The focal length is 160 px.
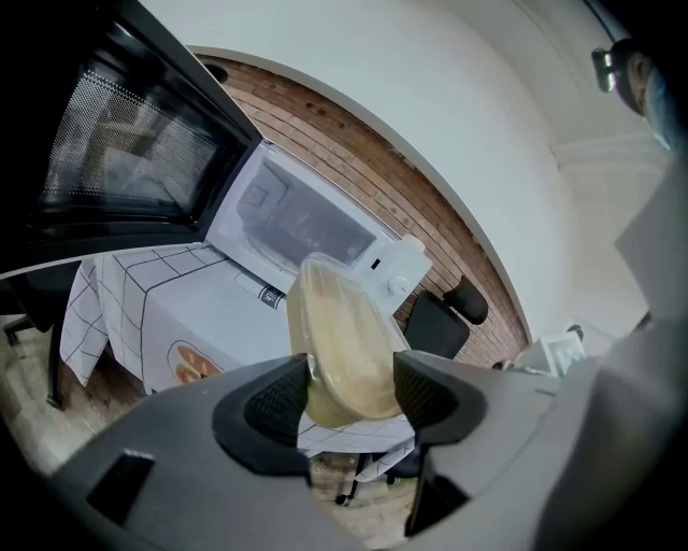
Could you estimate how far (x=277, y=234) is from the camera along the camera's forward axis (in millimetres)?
332

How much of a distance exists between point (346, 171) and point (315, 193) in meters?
0.497

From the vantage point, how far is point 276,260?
331 mm

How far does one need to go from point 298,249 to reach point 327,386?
0.300 m

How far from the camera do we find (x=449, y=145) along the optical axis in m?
0.557

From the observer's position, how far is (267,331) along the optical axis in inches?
9.49

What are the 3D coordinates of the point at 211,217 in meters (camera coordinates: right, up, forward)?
(-0.258, 0.109, 0.250)

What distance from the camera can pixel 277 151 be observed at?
0.822 ft

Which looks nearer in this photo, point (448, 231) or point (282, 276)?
point (282, 276)

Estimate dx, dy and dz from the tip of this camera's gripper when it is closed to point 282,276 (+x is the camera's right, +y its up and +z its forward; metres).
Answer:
(-0.140, 0.051, 0.213)

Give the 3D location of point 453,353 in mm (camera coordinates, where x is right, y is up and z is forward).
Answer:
(674, -495, 854)

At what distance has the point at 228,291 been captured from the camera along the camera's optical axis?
24.7 centimetres

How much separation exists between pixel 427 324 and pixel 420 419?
2.865 ft

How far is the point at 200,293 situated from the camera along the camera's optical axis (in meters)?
0.199

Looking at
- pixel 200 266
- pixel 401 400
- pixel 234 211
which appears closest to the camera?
pixel 401 400

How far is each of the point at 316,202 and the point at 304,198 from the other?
0.028m

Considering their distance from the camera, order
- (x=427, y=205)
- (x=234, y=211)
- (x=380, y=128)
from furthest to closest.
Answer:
(x=427, y=205), (x=380, y=128), (x=234, y=211)

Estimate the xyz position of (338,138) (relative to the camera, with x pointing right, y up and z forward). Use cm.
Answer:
(-3.6, 63.8, 62.5)

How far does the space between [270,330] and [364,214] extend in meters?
0.272

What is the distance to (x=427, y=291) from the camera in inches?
32.85

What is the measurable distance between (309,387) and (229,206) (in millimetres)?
347

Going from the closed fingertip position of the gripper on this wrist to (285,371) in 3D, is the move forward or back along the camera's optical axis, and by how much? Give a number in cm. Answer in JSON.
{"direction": "back", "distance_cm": 4.5}

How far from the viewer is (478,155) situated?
0.578 m

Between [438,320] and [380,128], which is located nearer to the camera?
[380,128]

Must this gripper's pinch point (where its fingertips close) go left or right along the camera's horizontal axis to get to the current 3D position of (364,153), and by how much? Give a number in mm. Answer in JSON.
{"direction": "right", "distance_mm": 82}

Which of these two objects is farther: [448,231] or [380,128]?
[448,231]

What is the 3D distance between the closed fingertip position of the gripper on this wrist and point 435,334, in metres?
0.917
